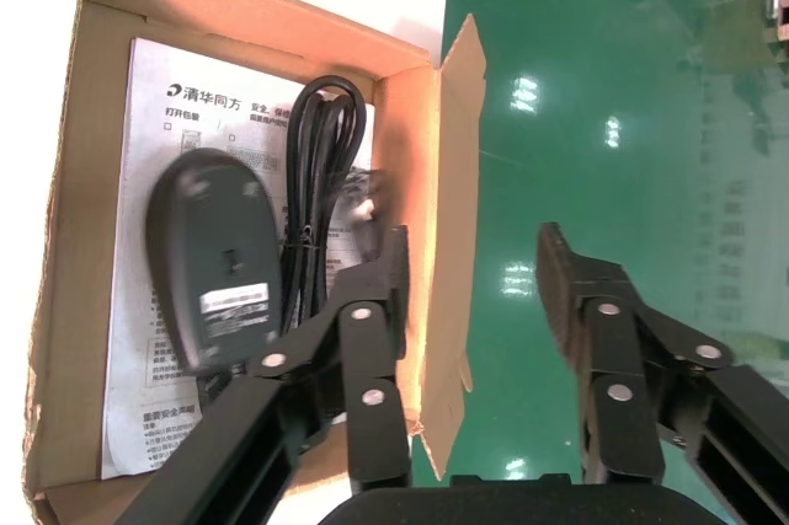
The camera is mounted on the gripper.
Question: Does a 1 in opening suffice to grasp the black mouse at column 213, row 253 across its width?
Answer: nope

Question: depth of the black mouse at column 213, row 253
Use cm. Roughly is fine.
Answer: It's 26 cm away.

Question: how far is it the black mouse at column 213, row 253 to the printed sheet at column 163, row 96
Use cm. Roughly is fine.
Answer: Somewhere around 8 cm.

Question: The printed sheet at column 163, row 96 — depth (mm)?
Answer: The printed sheet at column 163, row 96 sits about 266 mm away.

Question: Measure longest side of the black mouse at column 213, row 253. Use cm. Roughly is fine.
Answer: Best guess, 11 cm.

